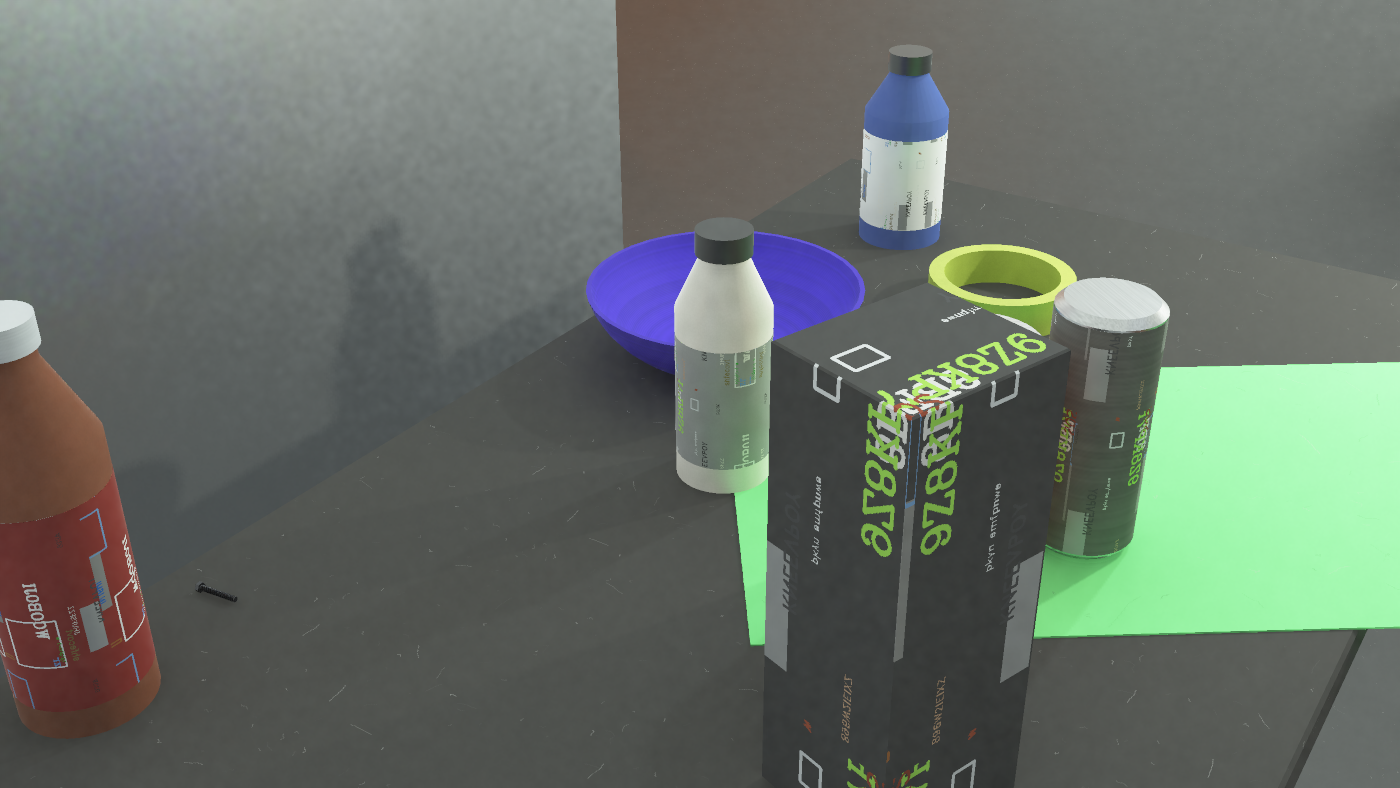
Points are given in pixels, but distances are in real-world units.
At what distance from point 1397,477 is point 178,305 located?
766 millimetres

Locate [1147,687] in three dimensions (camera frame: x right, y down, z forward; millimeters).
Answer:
(199, 131, 675)

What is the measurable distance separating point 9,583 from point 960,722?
14.99 inches

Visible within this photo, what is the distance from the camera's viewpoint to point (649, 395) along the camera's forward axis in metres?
0.907

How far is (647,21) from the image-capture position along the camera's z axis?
4.329 m

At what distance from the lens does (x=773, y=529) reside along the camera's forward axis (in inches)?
22.15

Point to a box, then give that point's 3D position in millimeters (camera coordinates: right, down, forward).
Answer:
(906, 543), at (69, 50, 504)

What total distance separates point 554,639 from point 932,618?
0.761 feet

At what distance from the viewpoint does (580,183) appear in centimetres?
136.7

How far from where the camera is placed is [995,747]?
0.597m

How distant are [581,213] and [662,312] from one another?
425 mm

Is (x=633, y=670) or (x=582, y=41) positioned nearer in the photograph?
(x=633, y=670)

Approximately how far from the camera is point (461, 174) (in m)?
1.229

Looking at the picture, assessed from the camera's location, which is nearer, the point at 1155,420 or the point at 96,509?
the point at 96,509

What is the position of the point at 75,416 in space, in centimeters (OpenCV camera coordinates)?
(-24.9, 0.9, 60.3)

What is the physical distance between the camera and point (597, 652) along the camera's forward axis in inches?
27.48

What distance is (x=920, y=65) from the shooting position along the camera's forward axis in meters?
1.039

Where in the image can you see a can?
(1104, 411)
